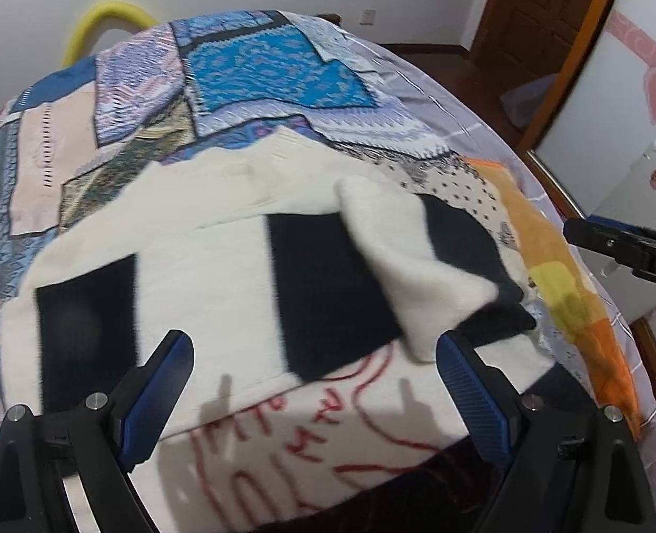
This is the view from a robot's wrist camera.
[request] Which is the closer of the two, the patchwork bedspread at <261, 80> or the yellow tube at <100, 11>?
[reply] The patchwork bedspread, it seems.
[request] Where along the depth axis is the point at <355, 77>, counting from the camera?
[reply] 17.5 inches or so.
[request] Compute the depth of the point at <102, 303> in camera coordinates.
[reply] Approximately 7.4 inches.
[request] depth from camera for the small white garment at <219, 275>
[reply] Looks like 8.0 inches.
